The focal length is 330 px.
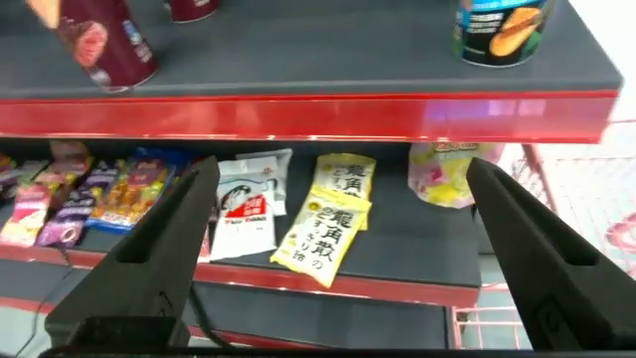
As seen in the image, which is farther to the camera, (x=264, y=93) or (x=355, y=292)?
(x=355, y=292)

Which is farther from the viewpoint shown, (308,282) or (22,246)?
(22,246)

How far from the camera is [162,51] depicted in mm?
352

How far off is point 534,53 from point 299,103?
0.190 meters

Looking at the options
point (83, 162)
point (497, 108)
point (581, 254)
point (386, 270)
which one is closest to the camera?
point (581, 254)

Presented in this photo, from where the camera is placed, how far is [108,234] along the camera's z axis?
2.385 feet

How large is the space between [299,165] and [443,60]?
20.74 inches

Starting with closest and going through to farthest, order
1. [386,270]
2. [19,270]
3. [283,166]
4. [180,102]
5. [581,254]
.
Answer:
[581,254] → [180,102] → [386,270] → [283,166] → [19,270]

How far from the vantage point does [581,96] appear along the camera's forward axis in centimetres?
23.3

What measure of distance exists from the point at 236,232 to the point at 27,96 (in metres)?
0.397

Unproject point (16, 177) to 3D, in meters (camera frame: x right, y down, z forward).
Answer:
(-0.825, -0.016, 0.897)

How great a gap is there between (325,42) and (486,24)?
0.143 m

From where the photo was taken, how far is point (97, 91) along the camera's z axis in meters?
0.321

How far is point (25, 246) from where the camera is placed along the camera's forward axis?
75.3 centimetres

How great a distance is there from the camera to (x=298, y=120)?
0.921ft

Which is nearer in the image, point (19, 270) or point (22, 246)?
point (22, 246)

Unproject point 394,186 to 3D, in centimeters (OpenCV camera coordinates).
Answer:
(16.6, 0.9, 69.7)

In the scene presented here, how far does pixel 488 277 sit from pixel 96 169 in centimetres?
119.6

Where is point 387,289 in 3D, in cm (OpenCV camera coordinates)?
(12.9, 19.6, 59.5)

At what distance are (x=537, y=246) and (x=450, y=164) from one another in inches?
21.11

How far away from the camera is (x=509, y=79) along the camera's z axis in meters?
0.242

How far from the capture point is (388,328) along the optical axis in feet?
2.950

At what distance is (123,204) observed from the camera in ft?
2.425
